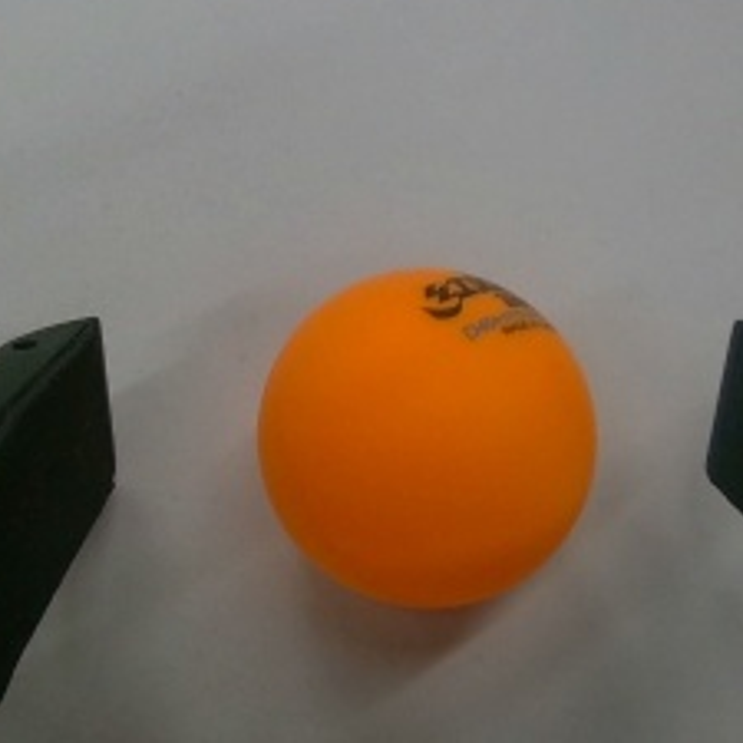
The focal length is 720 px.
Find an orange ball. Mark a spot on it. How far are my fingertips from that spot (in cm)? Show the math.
Where the fingertips would meet: pixel (401, 359), depth ≈ 11.2 cm
Orange ball: pixel (424, 437), depth ≈ 7.3 cm
Forward = object depth - fingertip depth = 7.3 - 11.2 = -3.9 cm
Right of the fingertips ≈ -0.1 cm
Down from the fingertips ≈ 0.7 cm
Distance = sqrt(forward^2 + right^2 + down^2) = sqrt((-3.9)^2 + (-0.1)^2 + 0.7^2) = 4.0 cm
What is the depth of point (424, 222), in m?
0.127
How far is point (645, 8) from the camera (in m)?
0.156
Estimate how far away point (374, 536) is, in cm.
7.7
